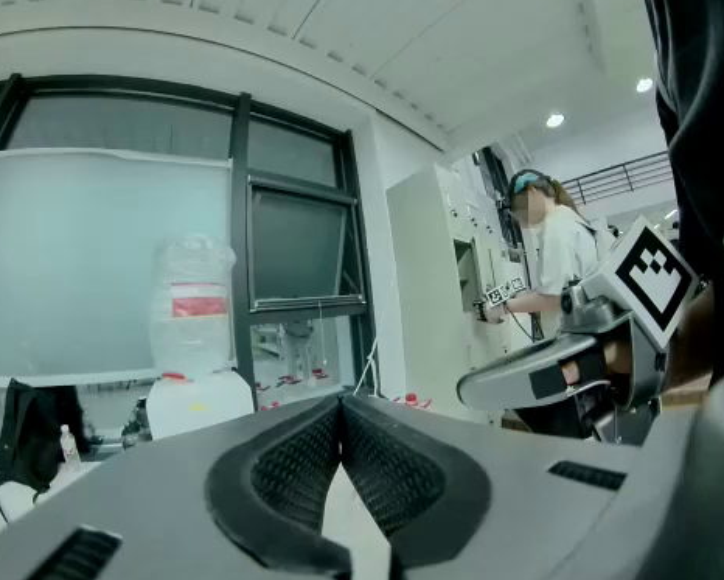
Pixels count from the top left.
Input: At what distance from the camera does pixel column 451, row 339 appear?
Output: 140 cm
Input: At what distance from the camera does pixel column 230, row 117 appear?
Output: 147 cm
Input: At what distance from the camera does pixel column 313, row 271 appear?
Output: 176 cm
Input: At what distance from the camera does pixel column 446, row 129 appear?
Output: 274 cm
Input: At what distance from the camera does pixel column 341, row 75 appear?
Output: 165 cm
